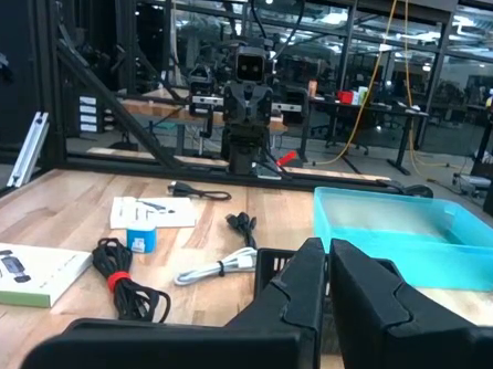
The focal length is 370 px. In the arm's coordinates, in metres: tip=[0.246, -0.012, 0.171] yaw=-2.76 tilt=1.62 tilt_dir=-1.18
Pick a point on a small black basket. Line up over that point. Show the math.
Small black basket: pixel (272, 257)
Going straight down, the gripper lands: below the image
Offset right in the image ≈ -0.028 m
Offset up in the image ≈ 0.261 m
Image right, in the arm's axes = (cos(yaw), sin(yaw)) = (cos(-2.76), sin(-2.76)) = (-0.928, -0.372)
Image up, in the arm's axes = (-sin(yaw), cos(yaw)) = (0.372, -0.928)
Move = offset right × image right + offset up × image up = -0.028 × (-0.928, -0.372) + 0.261 × (0.372, -0.928) = (0.123, -0.232) m
New position = tip + move = (0.246, -0.012) + (0.123, -0.232) = (0.369, -0.244) m
Length of the move = √(0.123² + (-0.232)²) = 0.263 m
Already lined up (within 0.02 m)? 0.263 ≥ 0.02, so no
